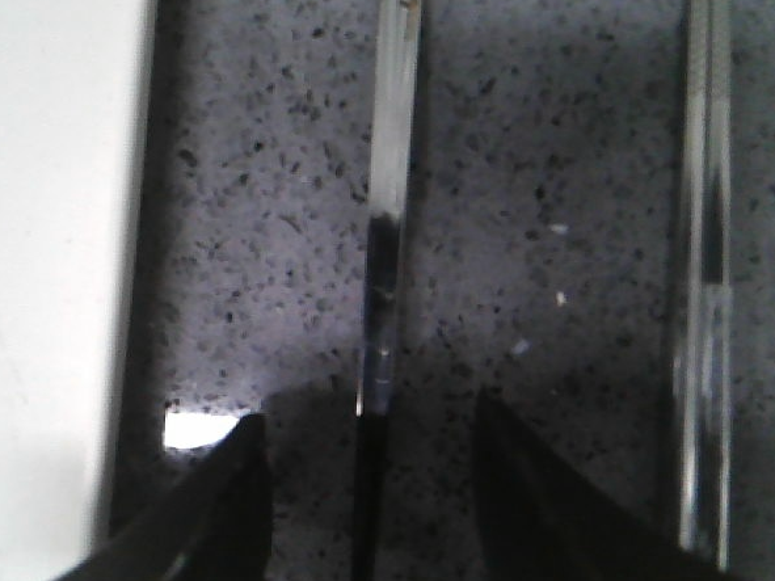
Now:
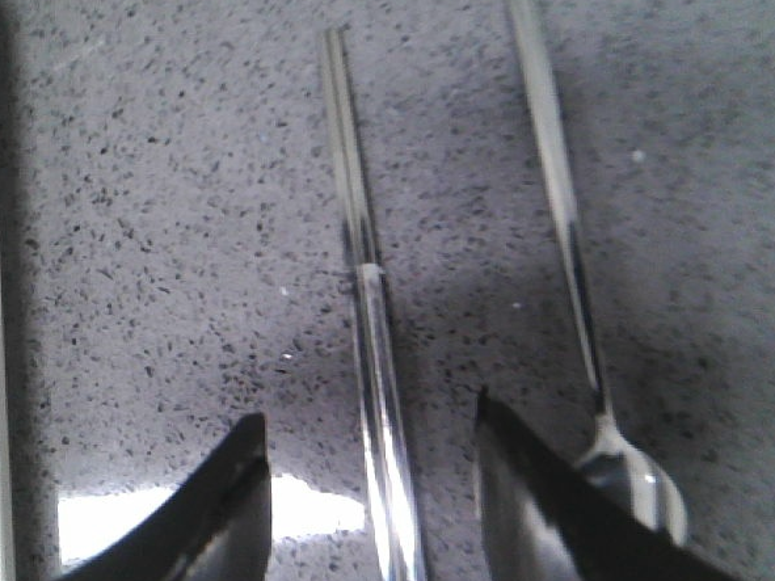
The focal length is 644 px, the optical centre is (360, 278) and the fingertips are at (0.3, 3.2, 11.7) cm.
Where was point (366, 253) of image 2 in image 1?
[713, 267]
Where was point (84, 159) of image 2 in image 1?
[287, 40]
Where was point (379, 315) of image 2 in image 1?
[722, 361]
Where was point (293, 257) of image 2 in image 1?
[584, 246]
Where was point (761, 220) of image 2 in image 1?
out of view
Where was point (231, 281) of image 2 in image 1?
[482, 266]
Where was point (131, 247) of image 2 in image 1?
[338, 189]
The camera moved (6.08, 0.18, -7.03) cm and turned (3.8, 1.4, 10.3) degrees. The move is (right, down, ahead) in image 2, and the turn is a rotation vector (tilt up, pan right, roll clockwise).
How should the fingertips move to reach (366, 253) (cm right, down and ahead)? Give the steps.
In image 1: (713, 267)
Lens distortion: small
With the camera's turn undone = (713, 267) rotated by (-3.8, -1.4, -10.3) degrees = (688, 249)
Disparity in x = 688 - 366 = 322 px
Pixels from centre = 688 - 360 = 328 px
Depth = (focal length * move right - pixels from centre * move ahead) / disparity = (644 * 6.08 - 328 * (-7.03)) / 322 = (3915.52 - (-2305.84)) / 322 = 6221.36 / 322 = 19.3 cm
Right of the camera = (x - centre x) * depth / focal length = (366 - 360) * 19.3 / 644 = 0.2 cm
Down from the camera = (y - centre y) * depth / focal length = (253 - 278) * 19.3 / 644 = -0.7 cm
From the fingertips = (right, down, depth) - fingertips = (0.2, -0.7, 19.3) - (0.3, 3.2, 11.7) = (-0.1, -3.9, 7.6) cm
If I closed now, would that point be between the fingertips? no
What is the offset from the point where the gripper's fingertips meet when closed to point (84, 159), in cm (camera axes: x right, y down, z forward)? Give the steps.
In image 1: (287, 40)
Lens distortion: small
With the camera's turn undone = (287, 40) rotated by (-3.8, -1.4, -10.3) degrees = (236, 104)
Disparity in x = 236 - 84 = 152 px
Pixels from centre = 236 - 360 = -124 px
Depth = (focal length * move right - pixels from centre * move ahead) / disparity = (644 * 6.08 - (-124) * (-7.03)) / 152 = (3915.52 - 871.72) / 152 = 3043.8 / 152 = 20.0 cm
Right of the camera = (x - centre x) * depth / focal length = (84 - 360) * 20.0 / 644 = -8.6 cm
Down from the camera = (y - centre y) * depth / focal length = (159 - 278) * 20.0 / 644 = -3.7 cm
From the fingertips = (right, down, depth) - fingertips = (-8.6, -3.7, 20.0) - (0.3, 3.2, 11.7) = (-8.9, -6.9, 8.3) cm
If I closed now, would that point be between the fingertips? no
